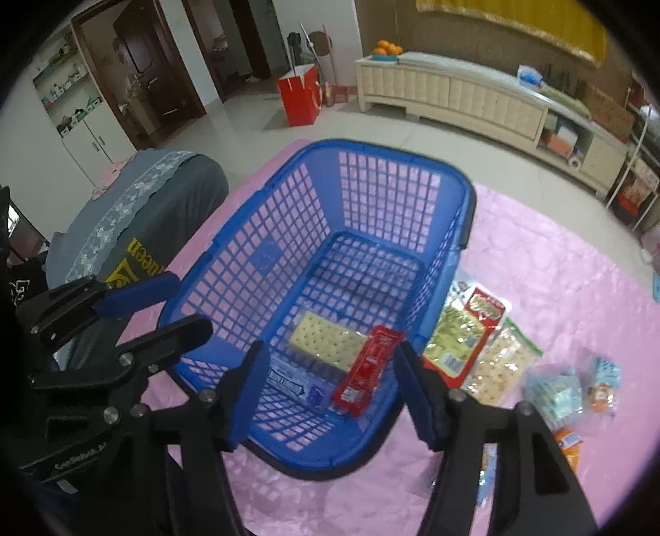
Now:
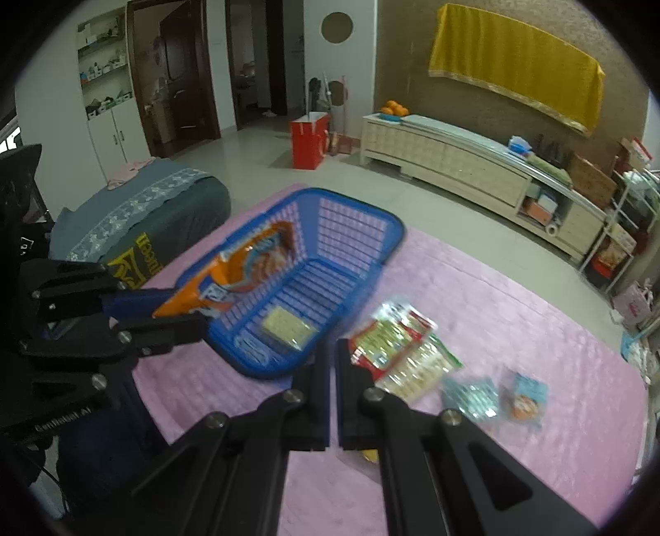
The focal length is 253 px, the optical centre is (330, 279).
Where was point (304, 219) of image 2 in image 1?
[319, 184]
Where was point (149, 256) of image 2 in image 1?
[146, 261]
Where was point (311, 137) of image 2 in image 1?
[302, 91]
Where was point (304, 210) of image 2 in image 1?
[317, 172]
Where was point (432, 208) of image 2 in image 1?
[449, 147]
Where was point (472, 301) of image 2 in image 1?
[538, 265]
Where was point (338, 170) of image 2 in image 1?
[338, 120]
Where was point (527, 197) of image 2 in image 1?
[545, 129]
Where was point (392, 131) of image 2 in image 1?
[390, 71]
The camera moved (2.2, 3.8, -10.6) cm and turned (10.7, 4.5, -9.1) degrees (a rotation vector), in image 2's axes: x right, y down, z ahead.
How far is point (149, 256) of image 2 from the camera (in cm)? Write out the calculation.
Same point in image 1: (146, 261)
Lens distortion: too large to triangulate
Depth by eye ~ 60.2 cm
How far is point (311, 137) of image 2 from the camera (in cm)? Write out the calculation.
Same point in image 1: (302, 91)
Lens distortion: too large to triangulate
Depth by eye ~ 146.4 cm
